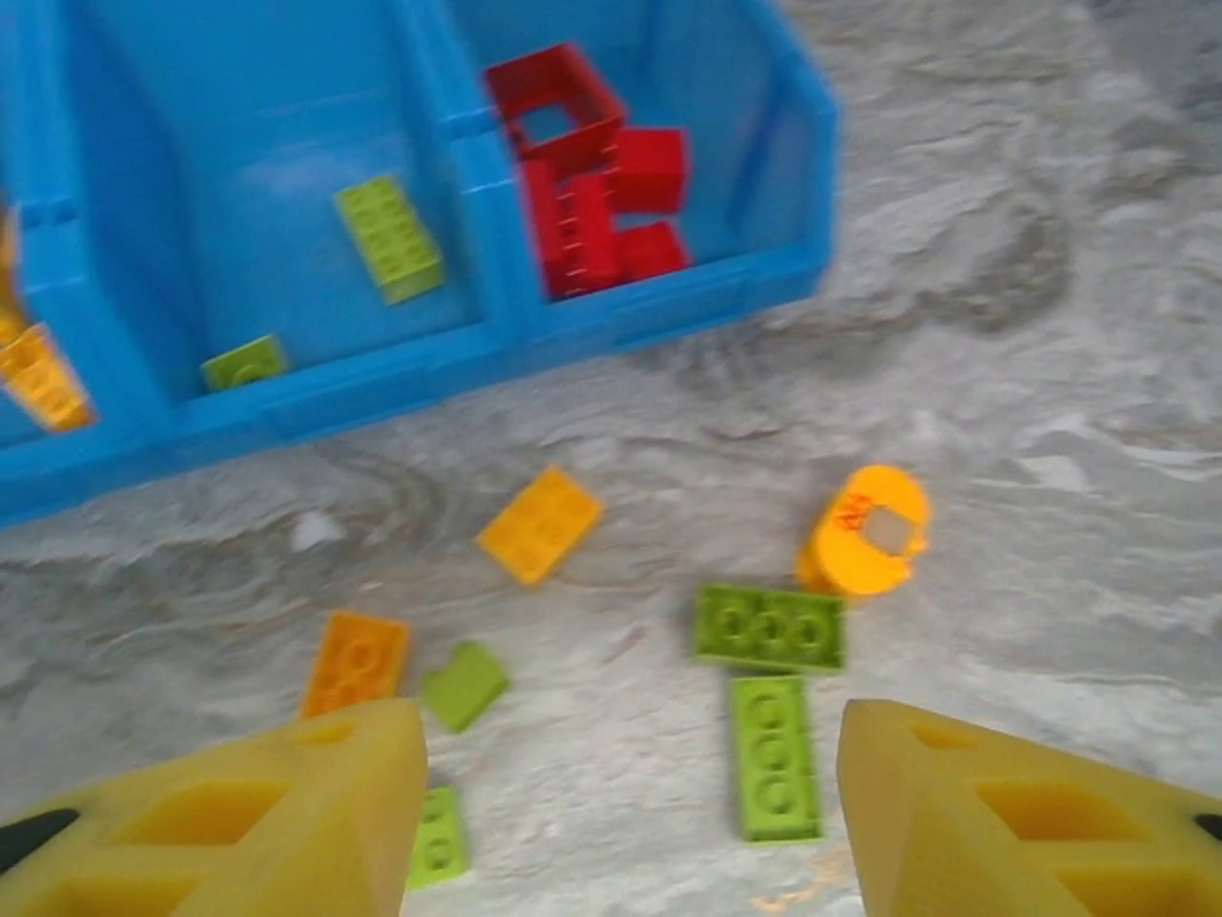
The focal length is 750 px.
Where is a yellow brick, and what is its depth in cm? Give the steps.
Location: (541, 524)
Endpoints: (502, 564), (581, 486)
Apparent size = √((581 − 502)² + (564 − 486)²) = 111 px
Actual size ≈ 4.8 cm
Depth = focal length × actual size / apparent size = 750 × 4.8 / 111 = 32.4 cm
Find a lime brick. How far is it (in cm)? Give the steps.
Location: (388, 237)
Endpoints: (359, 255), (422, 221)
Apparent size = √((422 − 359)² + (255 − 221)²) = 72 px
Actual size ≈ 3.5 cm
Depth = focal length × actual size / apparent size = 750 × 3.5 / 72 = 36.5 cm
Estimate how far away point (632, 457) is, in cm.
36.4
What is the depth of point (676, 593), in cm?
33.9
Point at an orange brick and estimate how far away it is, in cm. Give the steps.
Location: (359, 661)
Endpoints: (315, 658), (397, 683)
Apparent size = √((397 − 315)² + (683 − 658)²) = 86 px
Actual size ≈ 3.4 cm
Depth = focal length × actual size / apparent size = 750 × 3.4 / 86 = 29.7 cm
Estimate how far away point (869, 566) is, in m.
0.32
